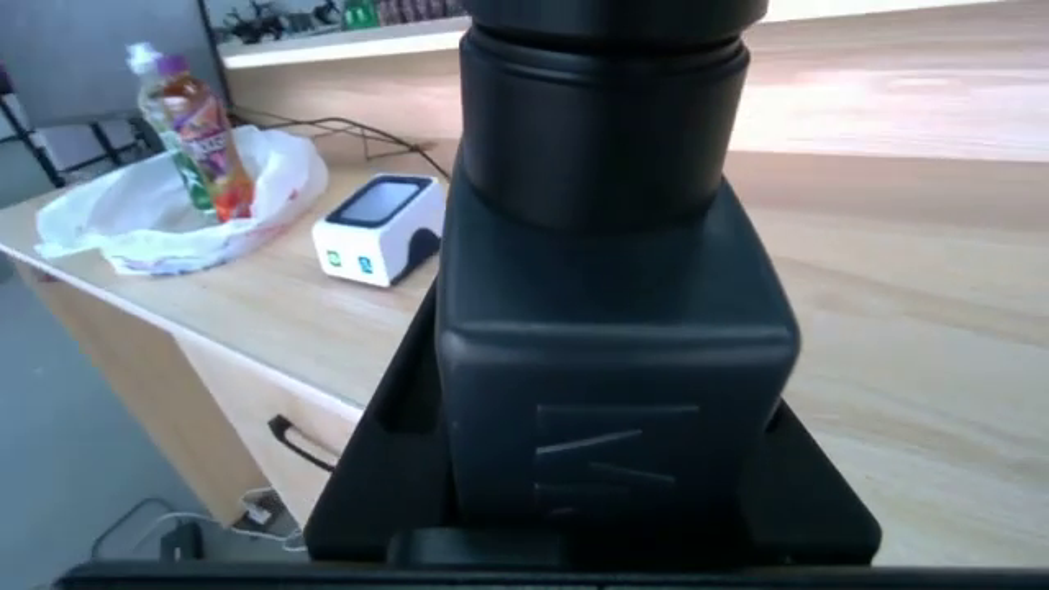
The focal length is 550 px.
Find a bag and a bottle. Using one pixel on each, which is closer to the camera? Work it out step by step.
Bag: pixel (128, 215), depth ~ 74.8 cm
Bottle: pixel (194, 112), depth ~ 62.3 cm
Depths: 62.3 < 74.8
Closer: bottle
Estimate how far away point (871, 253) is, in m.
0.424
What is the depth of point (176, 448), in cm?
134.5
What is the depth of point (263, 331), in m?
0.500
